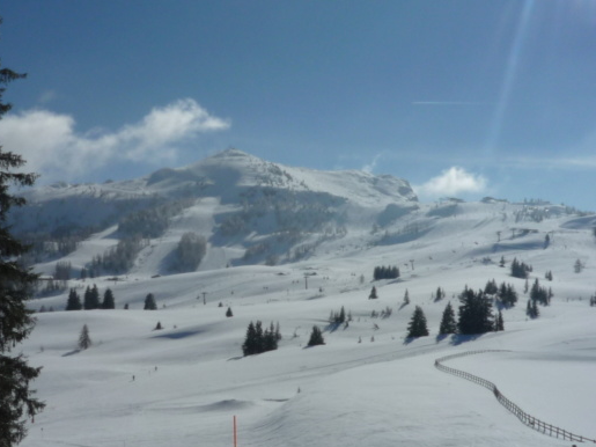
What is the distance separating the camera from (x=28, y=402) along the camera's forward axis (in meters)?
14.8

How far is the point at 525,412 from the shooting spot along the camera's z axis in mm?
33761

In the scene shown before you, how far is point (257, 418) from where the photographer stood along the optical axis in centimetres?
3976

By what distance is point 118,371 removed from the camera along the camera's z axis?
248ft

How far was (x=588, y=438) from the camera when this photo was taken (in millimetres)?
28572

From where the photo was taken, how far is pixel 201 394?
5389 cm
